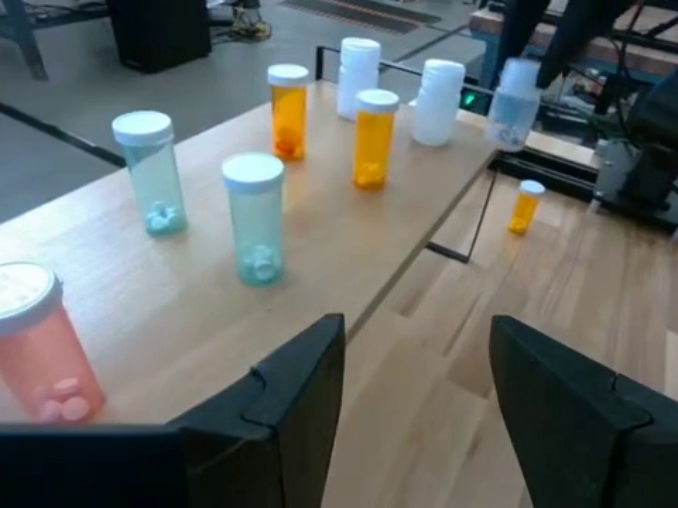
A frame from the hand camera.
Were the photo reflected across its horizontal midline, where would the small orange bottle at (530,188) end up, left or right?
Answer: Right.
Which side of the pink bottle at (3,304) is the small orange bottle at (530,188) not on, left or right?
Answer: Left.
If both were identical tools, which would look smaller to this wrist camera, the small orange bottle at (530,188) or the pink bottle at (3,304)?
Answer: The small orange bottle.
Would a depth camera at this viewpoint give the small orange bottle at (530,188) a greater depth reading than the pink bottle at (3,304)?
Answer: Yes.
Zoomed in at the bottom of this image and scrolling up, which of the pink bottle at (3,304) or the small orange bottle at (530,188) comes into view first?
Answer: The pink bottle.
